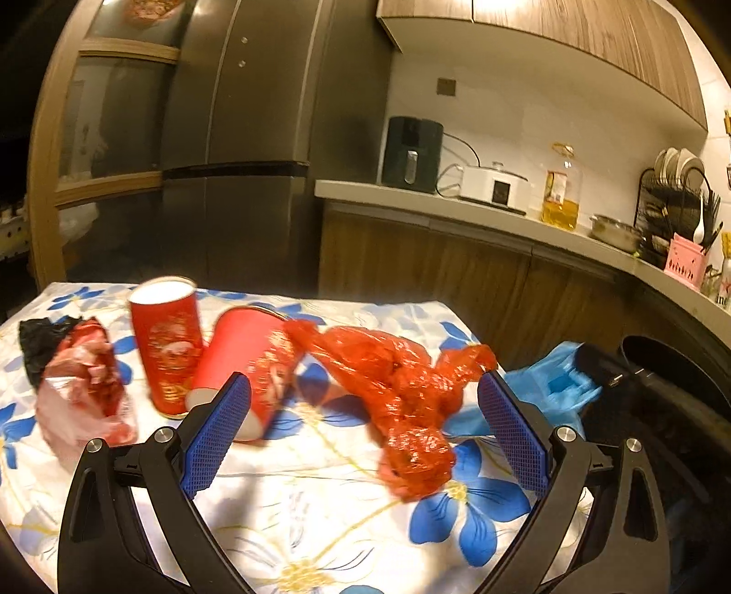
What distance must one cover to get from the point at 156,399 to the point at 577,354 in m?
0.274

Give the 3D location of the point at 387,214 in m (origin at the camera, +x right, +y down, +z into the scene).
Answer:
(0.065, -0.231, 0.753)

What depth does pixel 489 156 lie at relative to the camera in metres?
1.034

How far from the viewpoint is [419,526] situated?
0.385 feet

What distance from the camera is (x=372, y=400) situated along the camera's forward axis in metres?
0.170

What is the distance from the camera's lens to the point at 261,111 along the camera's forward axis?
24.59 inches

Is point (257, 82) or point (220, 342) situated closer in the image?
point (220, 342)

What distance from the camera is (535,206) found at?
40.63 inches

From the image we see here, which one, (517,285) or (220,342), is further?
(517,285)

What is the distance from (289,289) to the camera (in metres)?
0.801

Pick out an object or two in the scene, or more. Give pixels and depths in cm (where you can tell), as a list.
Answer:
- black wad (39, 343)
- table (320, 526): 11.2 cm
- blue bag (551, 389): 13.5 cm
- red bag (402, 389): 16.5 cm

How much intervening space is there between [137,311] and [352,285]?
74.1 centimetres

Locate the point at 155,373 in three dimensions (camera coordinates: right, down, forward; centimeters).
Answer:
(-13.8, 4.9, 14.5)

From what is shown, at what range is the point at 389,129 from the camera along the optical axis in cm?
95.5

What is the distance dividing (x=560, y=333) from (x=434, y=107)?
42.02 inches

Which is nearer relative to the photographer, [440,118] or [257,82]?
[257,82]

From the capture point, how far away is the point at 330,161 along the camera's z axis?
31.99 inches

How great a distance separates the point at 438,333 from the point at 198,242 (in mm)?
887
